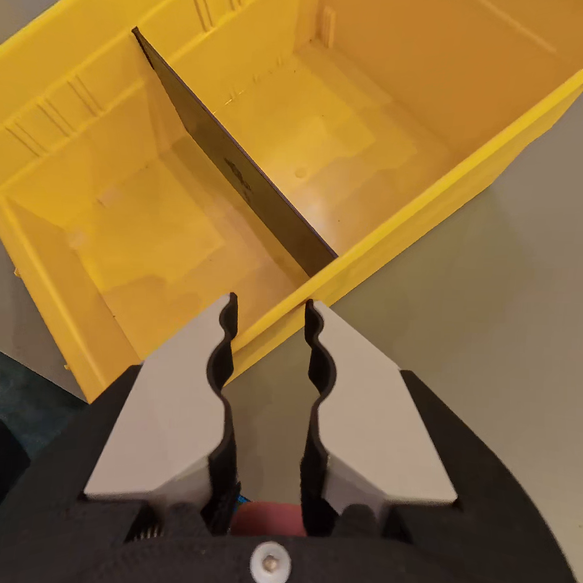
Is pixel column 322, row 371 farther from the camera than pixel column 521, row 82, or is it the other way around?
Pixel column 521, row 82

What depth would a depth sensor at the camera report for pixel column 182, row 100?
22.5 cm

Is pixel column 380, row 169 or pixel column 459, row 559 the nearer one?
Pixel column 459, row 559

How far off is pixel column 558, row 244 from whoever took this picture?
22.8 cm

In this picture, how far from the camera is pixel column 56, row 215?
25.3 cm

